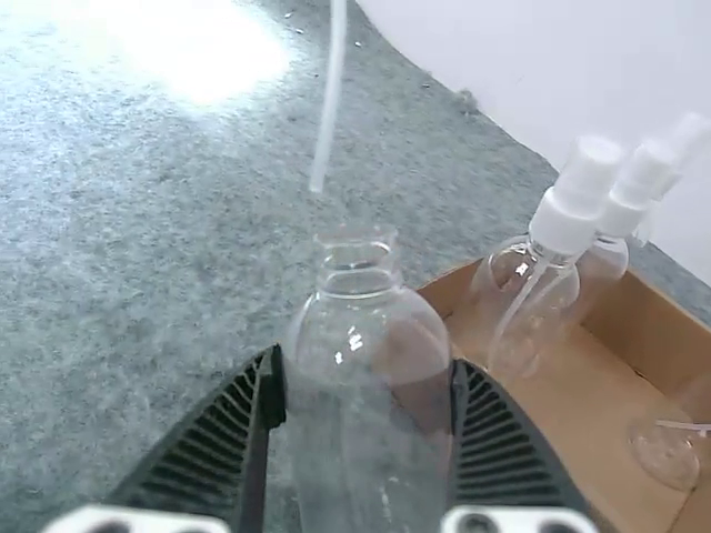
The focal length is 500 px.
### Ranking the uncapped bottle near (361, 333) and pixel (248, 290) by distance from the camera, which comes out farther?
pixel (248, 290)

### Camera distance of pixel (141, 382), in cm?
23 cm

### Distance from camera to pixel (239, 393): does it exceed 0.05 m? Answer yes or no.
yes

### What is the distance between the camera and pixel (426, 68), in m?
0.57 m

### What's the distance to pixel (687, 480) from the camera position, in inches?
10 in

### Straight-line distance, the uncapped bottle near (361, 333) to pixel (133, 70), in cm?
38 cm

